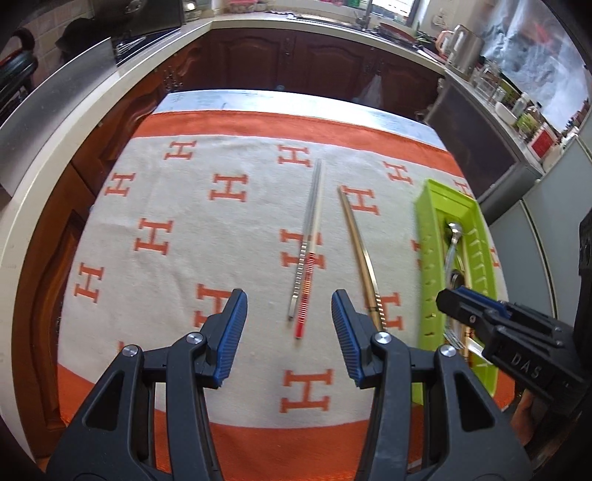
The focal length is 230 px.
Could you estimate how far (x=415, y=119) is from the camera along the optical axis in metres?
0.982

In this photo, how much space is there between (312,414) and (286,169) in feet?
0.972

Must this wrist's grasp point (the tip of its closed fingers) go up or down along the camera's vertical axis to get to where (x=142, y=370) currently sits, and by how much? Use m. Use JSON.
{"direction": "down", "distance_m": 0.018}

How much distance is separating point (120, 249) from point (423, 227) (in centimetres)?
38.9

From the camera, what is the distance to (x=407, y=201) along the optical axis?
31.0 cm

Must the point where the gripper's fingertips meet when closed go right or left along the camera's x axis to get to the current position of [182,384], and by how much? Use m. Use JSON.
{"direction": "left", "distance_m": 0.033}

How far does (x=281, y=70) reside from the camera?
0.809 meters

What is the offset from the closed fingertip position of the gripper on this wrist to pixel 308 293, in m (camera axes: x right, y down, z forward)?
(0.018, 0.027, 0.093)

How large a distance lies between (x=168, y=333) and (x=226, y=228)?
13.1cm

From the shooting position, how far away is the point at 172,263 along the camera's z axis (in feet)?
0.727

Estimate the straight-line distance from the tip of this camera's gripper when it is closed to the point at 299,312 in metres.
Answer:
0.094

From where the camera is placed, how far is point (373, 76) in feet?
2.656

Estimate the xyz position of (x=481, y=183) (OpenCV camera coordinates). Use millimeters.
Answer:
(716, -182, 611)

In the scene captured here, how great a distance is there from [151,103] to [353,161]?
501 millimetres

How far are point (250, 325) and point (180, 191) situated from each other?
187mm

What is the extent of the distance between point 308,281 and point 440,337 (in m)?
0.153

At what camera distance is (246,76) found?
823 mm

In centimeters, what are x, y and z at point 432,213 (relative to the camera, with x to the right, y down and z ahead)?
(18.1, -2.4, 25.0)

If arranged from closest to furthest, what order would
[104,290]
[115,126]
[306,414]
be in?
[306,414] < [104,290] < [115,126]

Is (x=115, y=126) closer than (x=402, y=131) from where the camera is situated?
Yes

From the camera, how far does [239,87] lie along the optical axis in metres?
0.871

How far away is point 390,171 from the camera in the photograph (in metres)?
0.338

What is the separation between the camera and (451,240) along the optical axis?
0.269m

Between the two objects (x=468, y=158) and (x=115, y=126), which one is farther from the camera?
(x=468, y=158)

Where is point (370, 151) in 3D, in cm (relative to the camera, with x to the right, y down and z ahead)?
(13.8, -13.9, 35.6)

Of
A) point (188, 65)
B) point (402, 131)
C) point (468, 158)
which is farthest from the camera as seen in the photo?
point (468, 158)
